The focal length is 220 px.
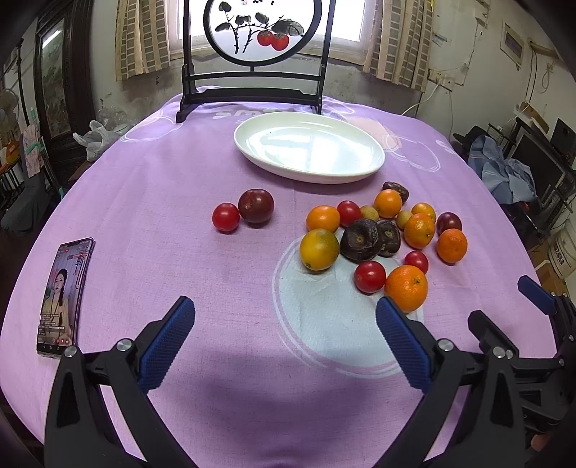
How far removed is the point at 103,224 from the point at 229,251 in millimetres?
196

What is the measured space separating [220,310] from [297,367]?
0.270 ft

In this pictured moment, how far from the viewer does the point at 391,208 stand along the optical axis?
0.26 metres

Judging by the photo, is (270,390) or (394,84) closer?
(270,390)

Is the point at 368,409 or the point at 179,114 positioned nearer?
the point at 368,409

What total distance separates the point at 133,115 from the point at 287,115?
1225 millimetres

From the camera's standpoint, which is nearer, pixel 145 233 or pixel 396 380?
pixel 396 380

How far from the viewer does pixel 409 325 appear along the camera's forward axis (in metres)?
0.08

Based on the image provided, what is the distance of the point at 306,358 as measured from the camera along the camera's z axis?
0.526ft

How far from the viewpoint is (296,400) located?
0.448 ft

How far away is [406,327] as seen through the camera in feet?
0.26

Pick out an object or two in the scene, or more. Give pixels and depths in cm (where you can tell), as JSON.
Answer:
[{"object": "lit screen", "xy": [61, 295]}, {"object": "small red tomato", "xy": [226, 217], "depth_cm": 22.8}, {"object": "dark red plum", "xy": [256, 205], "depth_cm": 22.8}]

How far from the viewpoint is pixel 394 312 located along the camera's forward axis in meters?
0.09

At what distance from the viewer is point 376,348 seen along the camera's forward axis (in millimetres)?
166

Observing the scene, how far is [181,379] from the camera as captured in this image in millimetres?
138

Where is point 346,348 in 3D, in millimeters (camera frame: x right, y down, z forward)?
(52, 95, 167)

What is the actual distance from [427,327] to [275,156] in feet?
1.04

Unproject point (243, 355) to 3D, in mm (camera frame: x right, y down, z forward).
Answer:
(-33, 96, 159)
